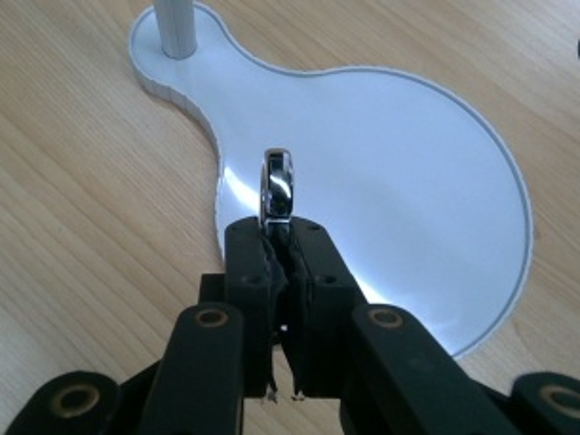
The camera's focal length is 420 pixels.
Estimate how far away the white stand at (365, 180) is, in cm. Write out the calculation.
True span ≈ 23.9 cm
Endpoints: (133, 65), (530, 262)
Span in pixels = √((530 − 133)² + (262 − 65)²) = 443 px
Depth = focal length × true span / span in pixels = 420 × 23.9 / 443 = 22.7 cm
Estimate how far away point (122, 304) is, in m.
0.218
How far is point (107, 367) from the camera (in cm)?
21.1
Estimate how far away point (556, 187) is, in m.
0.238
